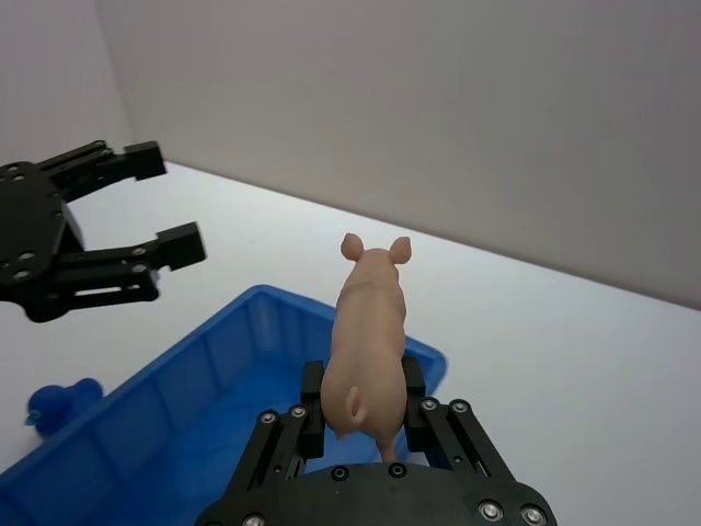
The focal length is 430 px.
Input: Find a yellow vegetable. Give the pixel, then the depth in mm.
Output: can't see any yellow vegetable
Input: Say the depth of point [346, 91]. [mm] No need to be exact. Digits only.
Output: 537
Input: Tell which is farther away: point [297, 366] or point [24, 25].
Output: point [24, 25]
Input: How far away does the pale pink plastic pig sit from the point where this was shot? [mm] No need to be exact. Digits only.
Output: 164
